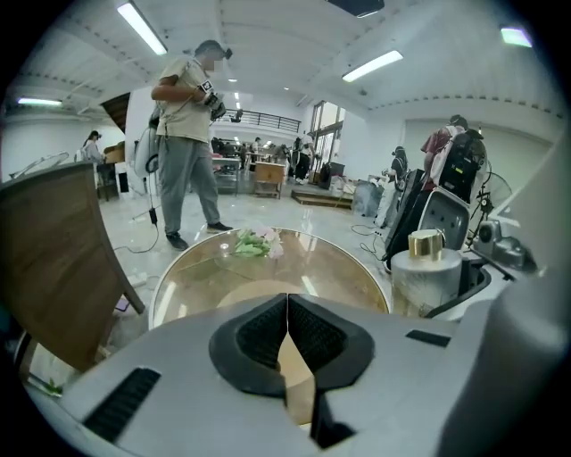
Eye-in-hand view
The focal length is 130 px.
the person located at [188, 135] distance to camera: 0.69 meters
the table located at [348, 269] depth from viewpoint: 0.44 meters
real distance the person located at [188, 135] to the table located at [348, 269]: 1.20 meters
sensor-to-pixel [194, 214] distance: 1.59 meters
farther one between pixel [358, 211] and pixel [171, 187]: pixel [358, 211]
